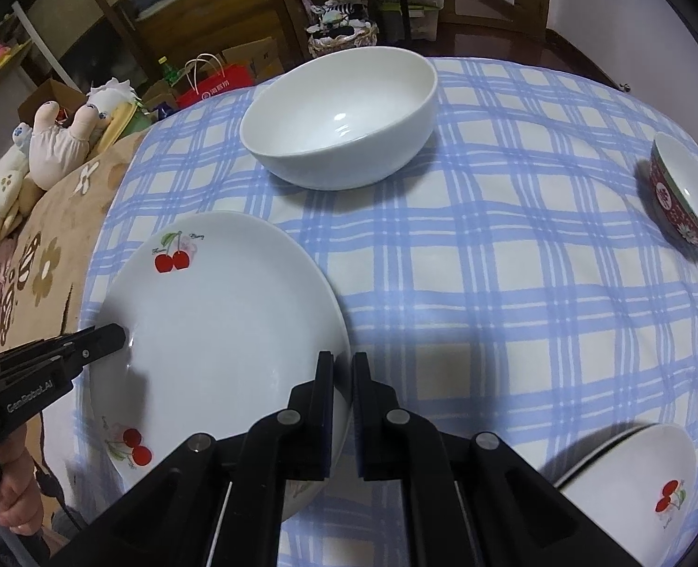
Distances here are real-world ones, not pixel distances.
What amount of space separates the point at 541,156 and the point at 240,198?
23.9 centimetres

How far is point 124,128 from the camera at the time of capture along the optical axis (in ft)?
1.580

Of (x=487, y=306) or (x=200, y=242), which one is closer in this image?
(x=487, y=306)

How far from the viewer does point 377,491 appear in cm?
12.1

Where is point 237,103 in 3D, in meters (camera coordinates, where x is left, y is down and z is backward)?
(0.123, -0.202, -0.261)

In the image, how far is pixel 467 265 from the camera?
0.513ft

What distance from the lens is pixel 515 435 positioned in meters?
0.119

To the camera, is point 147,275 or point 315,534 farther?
point 147,275

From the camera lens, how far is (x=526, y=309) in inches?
5.50

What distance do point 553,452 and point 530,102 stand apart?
291 millimetres

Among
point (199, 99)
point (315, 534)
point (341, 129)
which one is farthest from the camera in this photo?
point (199, 99)

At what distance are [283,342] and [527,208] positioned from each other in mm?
175

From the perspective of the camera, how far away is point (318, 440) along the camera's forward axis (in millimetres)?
72

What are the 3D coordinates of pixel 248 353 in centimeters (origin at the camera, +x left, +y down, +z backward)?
(5.9, 4.2, -16.0)

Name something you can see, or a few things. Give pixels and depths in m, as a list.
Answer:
- big white bowl (342, 121): 0.210 m

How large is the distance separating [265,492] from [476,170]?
0.208 meters

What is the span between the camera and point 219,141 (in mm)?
252

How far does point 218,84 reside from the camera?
0.645 m
